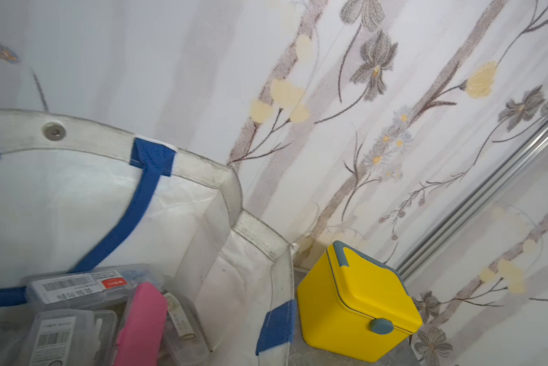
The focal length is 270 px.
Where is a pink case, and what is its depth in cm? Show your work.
Location: (139, 337)
Endpoints: (116, 350), (157, 362)
Size in the image = sqrt((157 - 116)**2 + (362 - 350)**2) = 43 px
Real size ~ 4.3 cm
Depth = focal length * real size / size in the image = 270 * 4.3 / 43 = 27.0 cm
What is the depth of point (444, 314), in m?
0.783
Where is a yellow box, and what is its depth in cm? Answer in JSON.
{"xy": [356, 307], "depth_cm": 47.2}
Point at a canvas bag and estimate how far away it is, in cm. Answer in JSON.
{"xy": [58, 203], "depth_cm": 25.8}
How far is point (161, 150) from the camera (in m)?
0.274
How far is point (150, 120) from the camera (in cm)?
41.9
